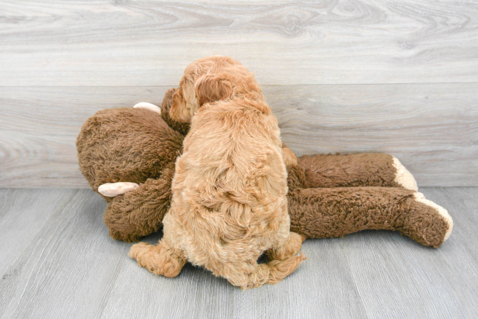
### Looking at the picture, what's the actual width of the puppy at (x=225, y=182), in centimeters? Reply in plain English.
12.8 centimetres wide.

